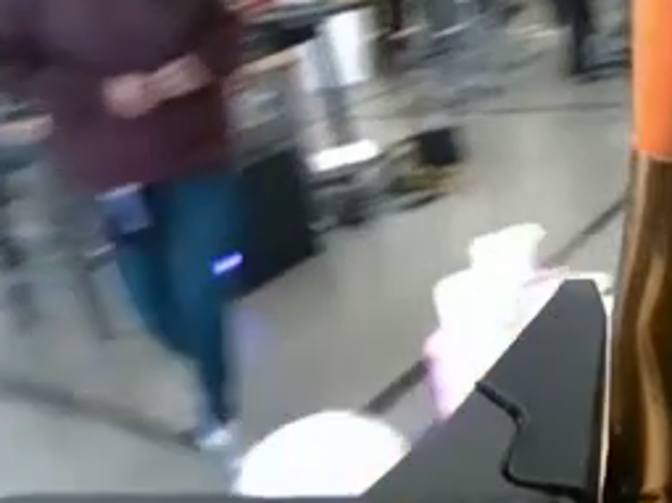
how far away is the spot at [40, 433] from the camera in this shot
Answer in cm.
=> 290.5
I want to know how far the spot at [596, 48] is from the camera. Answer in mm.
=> 4977
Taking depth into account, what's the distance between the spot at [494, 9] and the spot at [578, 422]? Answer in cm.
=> 525.4
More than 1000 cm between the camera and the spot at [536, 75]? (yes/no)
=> no
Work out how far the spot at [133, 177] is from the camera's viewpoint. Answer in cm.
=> 219.8
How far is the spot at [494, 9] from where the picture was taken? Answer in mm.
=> 5024
